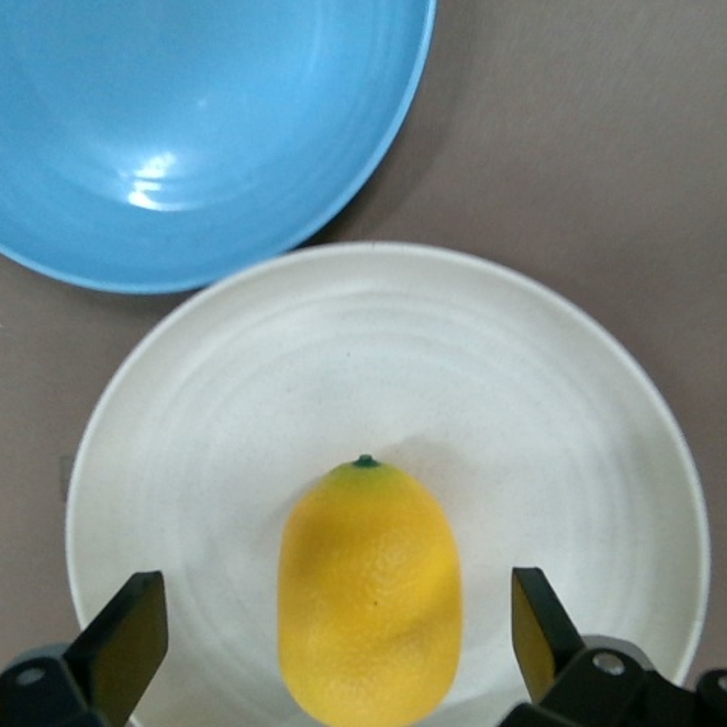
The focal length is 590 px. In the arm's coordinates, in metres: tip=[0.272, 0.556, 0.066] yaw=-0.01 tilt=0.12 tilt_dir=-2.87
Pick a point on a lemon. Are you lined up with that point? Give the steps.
Lemon: pixel (368, 605)
Going straight down, the gripper lands at: (342, 568)
Gap right in the picture ≈ 0.007 m
Gap up in the picture ≈ -0.010 m
Picture right, in the arm's axes = (cos(yaw), sin(yaw)) = (cos(-0.01), sin(-0.01)) = (1.000, -0.010)
Picture up, in the arm's axes = (-sin(yaw), cos(yaw)) = (0.010, 1.000)
Move = gap right × picture right + gap up × picture up = 0.007 × (1.000, -0.010) + (-0.010) × (0.010, 1.000) = (0.007, -0.010) m
New position = tip + move = (0.272, 0.556) + (0.007, -0.010) = (0.279, 0.546) m
Distance to move = √(0.007² + (-0.010)²) = 0.012 m
Lined up (within 0.02 m)? 0.012 < 0.02, so yes
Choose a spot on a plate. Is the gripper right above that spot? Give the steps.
Plate: pixel (420, 356)
Going straight down, the gripper lands at: (342, 568)
Gap right in the picture ≈ 0.020 m
Gap up in the picture ≈ 0.056 m
Picture right, in the arm's axes = (cos(yaw), sin(yaw)) = (cos(-0.01), sin(-0.01)) = (1.000, -0.010)
Picture up, in the arm's axes = (-sin(yaw), cos(yaw)) = (0.010, 1.000)
Move = gap right × picture right + gap up × picture up = 0.020 × (1.000, -0.010) + 0.056 × (0.010, 1.000) = (0.021, 0.056) m
New position = tip + move = (0.272, 0.556) + (0.021, 0.056) = (0.293, 0.612) m
Distance to move = √(0.021² + 0.056²) = 0.060 m
Lined up (within 0.02 m)? 0.060 ≥ 0.02, so no
